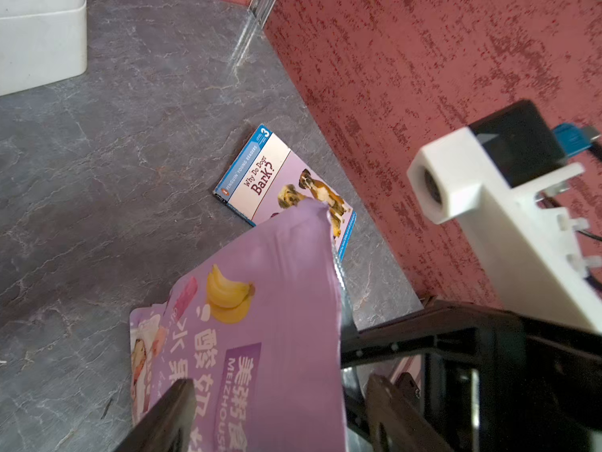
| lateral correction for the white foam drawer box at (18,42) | 24.3 cm to the left |
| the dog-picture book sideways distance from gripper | 1.8 cm to the left |
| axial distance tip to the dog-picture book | 35.0 cm |
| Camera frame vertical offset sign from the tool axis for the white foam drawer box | up |
